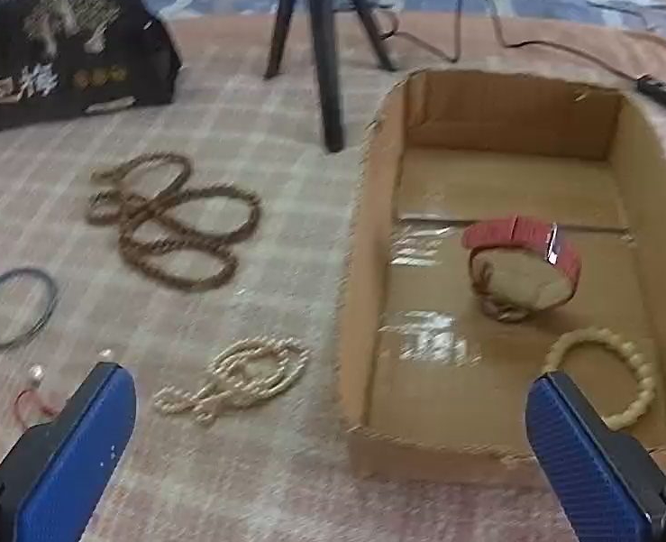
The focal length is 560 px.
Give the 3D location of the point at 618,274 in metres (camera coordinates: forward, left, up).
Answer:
(0.301, -0.171, -0.005)

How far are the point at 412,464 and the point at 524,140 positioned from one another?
0.26 metres

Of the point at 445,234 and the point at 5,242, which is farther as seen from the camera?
the point at 5,242

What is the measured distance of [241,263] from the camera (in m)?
0.34

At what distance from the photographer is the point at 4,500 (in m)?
0.07

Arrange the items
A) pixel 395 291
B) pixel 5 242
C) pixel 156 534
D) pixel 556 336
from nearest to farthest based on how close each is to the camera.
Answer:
pixel 156 534 < pixel 556 336 < pixel 395 291 < pixel 5 242

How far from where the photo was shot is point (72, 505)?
0.259 feet

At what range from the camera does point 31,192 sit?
1.329 feet

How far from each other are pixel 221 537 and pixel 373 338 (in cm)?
12.3

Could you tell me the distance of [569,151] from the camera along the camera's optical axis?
372mm

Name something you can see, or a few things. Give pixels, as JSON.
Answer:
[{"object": "cream bead necklace", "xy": [234, 377]}, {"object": "cream bead bracelet", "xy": [607, 370]}, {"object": "red bracelet", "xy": [522, 262]}]

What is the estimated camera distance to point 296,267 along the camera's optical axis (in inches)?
13.09

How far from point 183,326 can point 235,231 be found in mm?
76

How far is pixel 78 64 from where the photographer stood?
0.44m

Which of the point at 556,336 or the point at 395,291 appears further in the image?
the point at 395,291

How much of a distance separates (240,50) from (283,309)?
347 mm

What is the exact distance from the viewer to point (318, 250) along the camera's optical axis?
34.0cm

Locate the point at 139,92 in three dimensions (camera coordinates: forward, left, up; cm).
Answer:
(46.5, 17.7, 16.0)
